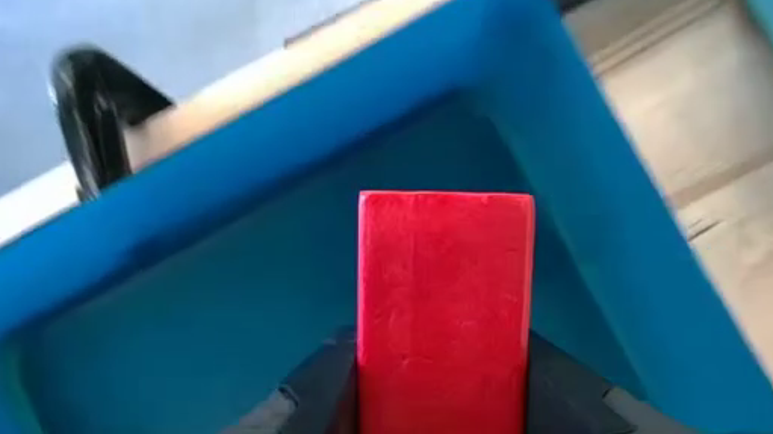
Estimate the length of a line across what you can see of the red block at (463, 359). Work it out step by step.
Actual span ≈ 3.0 cm
Edge pixels: (357, 359), (528, 359)
Apparent span = 528 - 357 = 171 px
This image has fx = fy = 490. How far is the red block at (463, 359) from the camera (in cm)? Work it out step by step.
Depth = focal length × actual span / apparent span = 490 × 3.0 / 171 = 8.6 cm
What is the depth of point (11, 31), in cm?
111.8
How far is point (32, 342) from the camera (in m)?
0.21
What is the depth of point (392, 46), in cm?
14.7
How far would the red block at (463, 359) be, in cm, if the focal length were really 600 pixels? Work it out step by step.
Depth = focal length × actual span / apparent span = 600 × 3.0 / 171 = 10.5 cm
